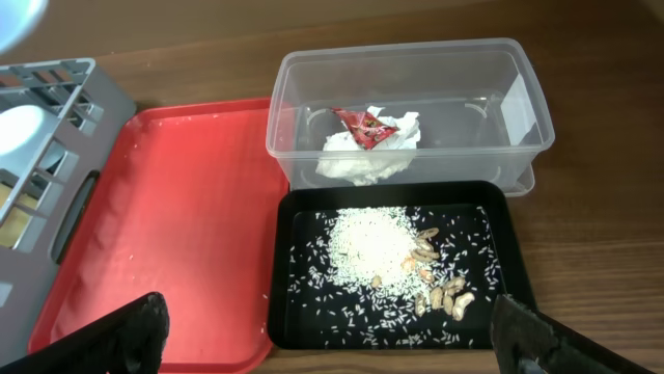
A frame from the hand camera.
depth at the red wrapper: 448 mm
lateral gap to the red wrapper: right 52 mm
